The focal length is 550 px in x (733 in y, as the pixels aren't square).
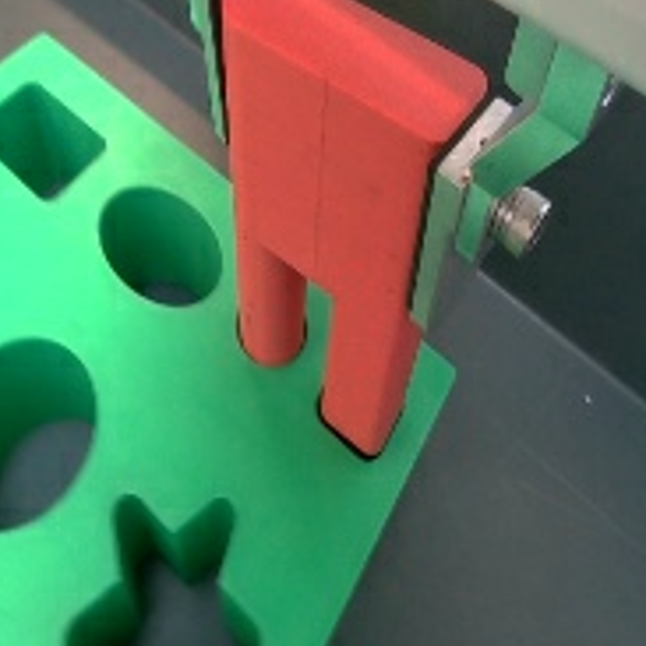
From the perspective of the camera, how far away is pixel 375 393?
158 mm

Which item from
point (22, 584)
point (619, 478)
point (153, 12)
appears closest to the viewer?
point (22, 584)

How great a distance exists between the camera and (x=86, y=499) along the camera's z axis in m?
0.17

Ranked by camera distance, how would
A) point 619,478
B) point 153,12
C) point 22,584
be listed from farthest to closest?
point 153,12, point 619,478, point 22,584

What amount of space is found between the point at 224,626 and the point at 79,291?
4.35 inches

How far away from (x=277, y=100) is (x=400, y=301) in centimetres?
4.6

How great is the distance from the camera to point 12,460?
8.75 inches

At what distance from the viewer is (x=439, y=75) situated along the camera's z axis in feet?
0.38

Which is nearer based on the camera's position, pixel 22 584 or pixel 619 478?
pixel 22 584

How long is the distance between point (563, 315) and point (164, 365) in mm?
201

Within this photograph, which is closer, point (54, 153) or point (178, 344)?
point (178, 344)

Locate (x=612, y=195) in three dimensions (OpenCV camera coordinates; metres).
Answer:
(0.129, -0.043, 0.249)

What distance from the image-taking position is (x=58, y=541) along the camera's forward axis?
16.9 cm

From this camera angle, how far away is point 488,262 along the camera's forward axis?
0.973 feet

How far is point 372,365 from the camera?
0.15 meters

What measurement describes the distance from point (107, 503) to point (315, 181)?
10.7 centimetres

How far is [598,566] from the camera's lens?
0.24m

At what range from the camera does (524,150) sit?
98mm

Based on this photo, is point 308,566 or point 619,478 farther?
point 619,478

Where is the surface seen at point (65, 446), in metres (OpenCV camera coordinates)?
(-0.108, 0.039, 0.228)

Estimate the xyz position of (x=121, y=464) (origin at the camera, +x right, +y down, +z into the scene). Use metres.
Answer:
(-0.067, 0.035, 0.181)

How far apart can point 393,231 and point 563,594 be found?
0.565 feet

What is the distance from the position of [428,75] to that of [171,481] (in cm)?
12.6
